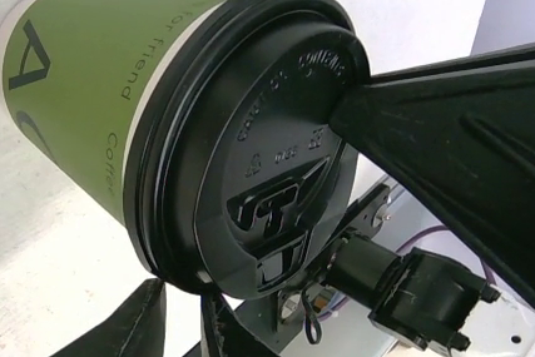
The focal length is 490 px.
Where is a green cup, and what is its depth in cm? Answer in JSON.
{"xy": [182, 104], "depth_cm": 10.9}
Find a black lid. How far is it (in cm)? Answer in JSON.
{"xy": [238, 189], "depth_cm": 12.4}
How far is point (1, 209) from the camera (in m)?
0.214
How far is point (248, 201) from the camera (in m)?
0.129
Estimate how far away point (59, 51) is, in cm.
14.7
